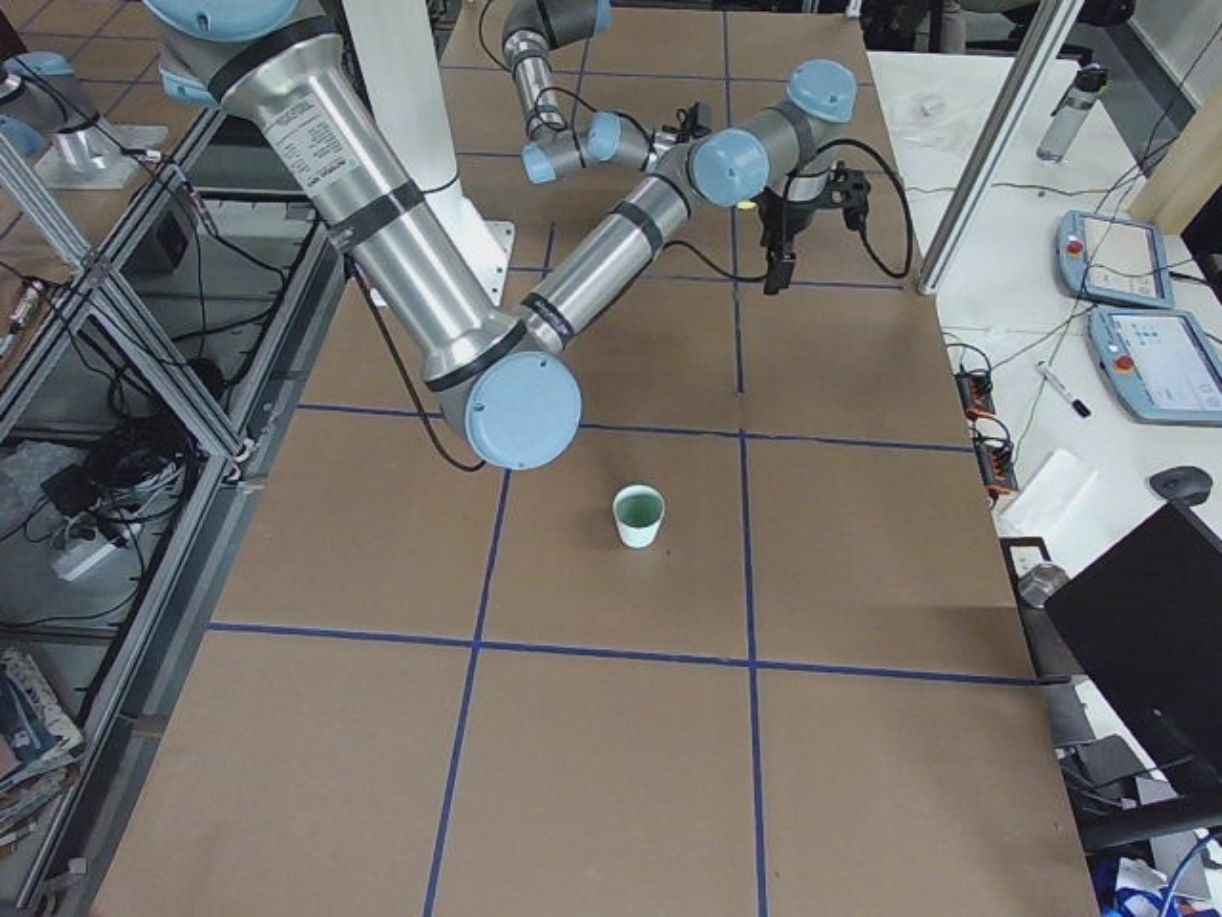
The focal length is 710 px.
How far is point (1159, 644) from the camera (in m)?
0.819
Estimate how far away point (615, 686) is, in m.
0.987
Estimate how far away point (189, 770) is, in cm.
92.9
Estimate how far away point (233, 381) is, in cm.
225.1
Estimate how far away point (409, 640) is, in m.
1.025
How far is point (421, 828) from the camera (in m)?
0.890
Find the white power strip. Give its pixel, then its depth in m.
(67, 564), 1.866 m
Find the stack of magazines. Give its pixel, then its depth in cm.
(41, 747), 151.4 cm
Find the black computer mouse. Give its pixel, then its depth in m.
(1180, 482), 1.276 m
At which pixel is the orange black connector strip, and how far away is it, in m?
(976, 390), 1.377 m
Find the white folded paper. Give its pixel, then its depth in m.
(1054, 501), 1.264 m
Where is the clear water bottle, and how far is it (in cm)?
(1091, 79), 175.1 cm
